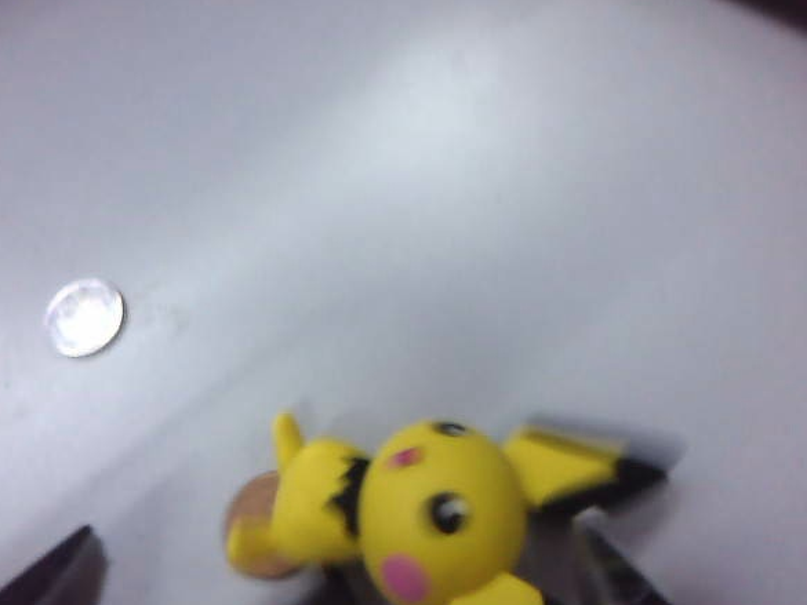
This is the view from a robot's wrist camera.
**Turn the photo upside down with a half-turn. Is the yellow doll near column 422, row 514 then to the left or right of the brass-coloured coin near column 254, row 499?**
left

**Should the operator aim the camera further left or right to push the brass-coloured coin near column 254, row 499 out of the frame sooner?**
right

